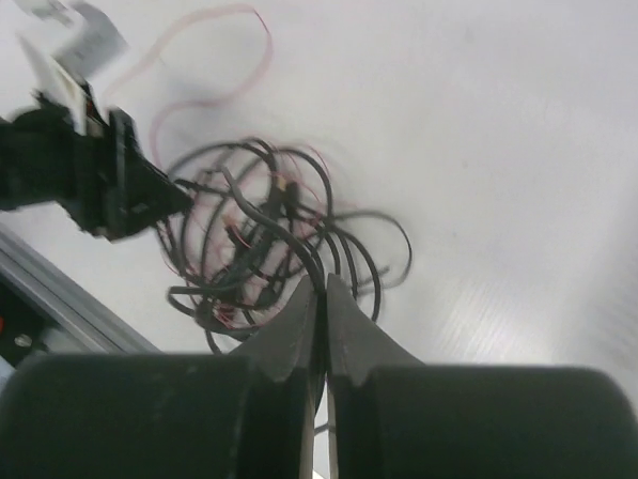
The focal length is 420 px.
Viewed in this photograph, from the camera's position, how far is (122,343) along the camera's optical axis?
46.1cm

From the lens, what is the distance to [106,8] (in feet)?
1.734

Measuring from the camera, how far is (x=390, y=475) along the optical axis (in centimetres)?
3.0

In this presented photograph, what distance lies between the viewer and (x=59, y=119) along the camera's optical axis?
28.7cm

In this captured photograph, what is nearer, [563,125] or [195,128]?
[563,125]

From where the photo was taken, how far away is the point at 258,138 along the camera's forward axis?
45.1 cm

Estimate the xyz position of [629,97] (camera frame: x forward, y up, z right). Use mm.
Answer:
(373, 129, 284)

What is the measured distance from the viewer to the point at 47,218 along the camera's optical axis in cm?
50.6

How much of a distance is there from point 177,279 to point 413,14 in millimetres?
375

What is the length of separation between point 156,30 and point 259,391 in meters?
0.568

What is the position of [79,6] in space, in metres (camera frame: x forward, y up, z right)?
(0.260, 0.145, -0.150)

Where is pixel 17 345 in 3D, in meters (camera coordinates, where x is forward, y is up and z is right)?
(0.480, -0.123, -0.348)

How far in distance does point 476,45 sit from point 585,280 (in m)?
0.248

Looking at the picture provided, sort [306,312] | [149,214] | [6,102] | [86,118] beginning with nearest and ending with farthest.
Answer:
[306,312] < [86,118] < [149,214] < [6,102]

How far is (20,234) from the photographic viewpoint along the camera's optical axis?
51.2 cm

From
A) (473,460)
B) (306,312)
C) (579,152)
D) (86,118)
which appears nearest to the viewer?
(473,460)

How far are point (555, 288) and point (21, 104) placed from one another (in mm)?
657

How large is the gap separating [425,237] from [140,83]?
0.380 meters

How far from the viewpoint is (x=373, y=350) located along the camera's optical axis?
0.270ft

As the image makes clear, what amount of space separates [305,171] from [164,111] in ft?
0.625

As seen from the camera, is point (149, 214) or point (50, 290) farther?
point (50, 290)

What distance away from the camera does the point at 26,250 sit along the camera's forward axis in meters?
0.507

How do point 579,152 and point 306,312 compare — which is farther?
point 579,152
